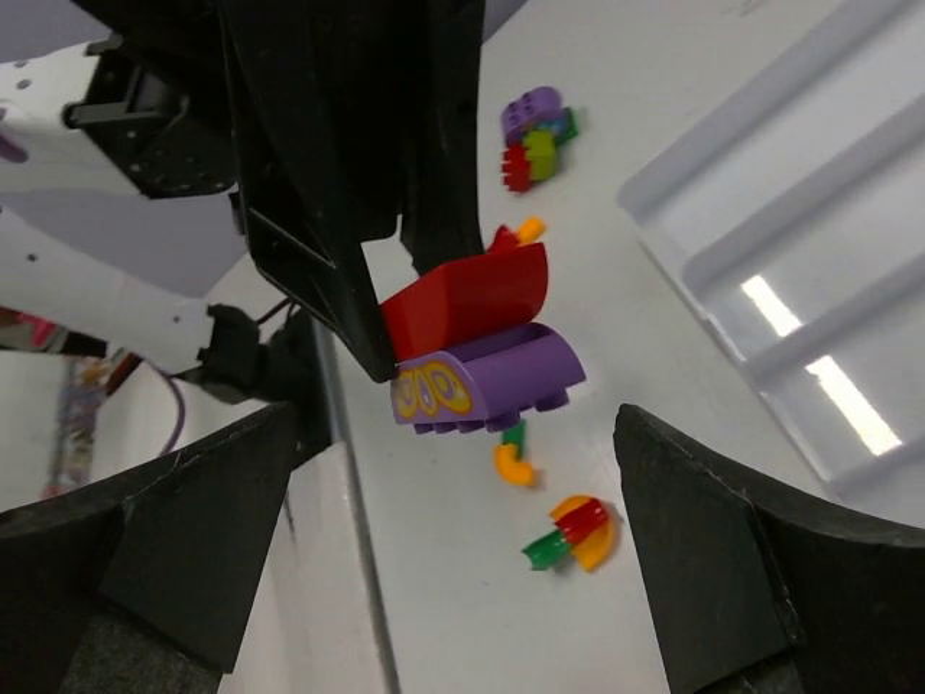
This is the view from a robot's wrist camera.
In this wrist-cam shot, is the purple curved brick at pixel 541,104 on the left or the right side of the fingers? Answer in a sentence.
In this image, the purple curved brick at pixel 541,104 sits on the gripper's right.
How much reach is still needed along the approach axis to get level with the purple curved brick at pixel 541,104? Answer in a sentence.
Depth-wise, along the approach, the purple curved brick at pixel 541,104 lies in front of the fingers by 41.2 cm.
